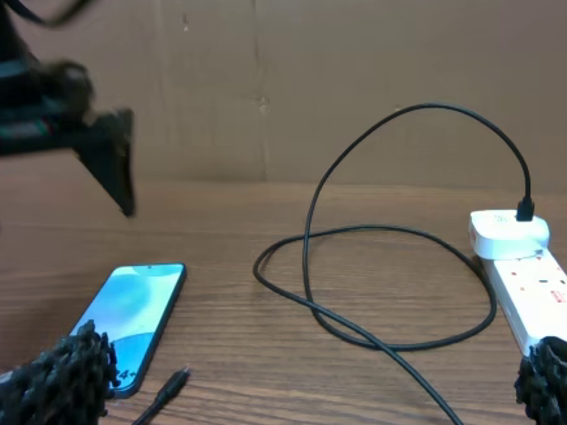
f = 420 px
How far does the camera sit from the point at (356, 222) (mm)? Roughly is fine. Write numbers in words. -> Five hundred twenty-one millimetres.
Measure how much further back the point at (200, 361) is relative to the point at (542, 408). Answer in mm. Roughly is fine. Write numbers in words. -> Two hundred fifty-four millimetres.
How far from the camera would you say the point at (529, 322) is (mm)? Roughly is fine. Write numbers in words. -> Three hundred nine millimetres.
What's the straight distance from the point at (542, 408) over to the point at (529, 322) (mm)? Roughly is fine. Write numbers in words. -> Two hundred sixty-two millimetres.
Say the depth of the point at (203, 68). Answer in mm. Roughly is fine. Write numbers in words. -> Six hundred two millimetres.
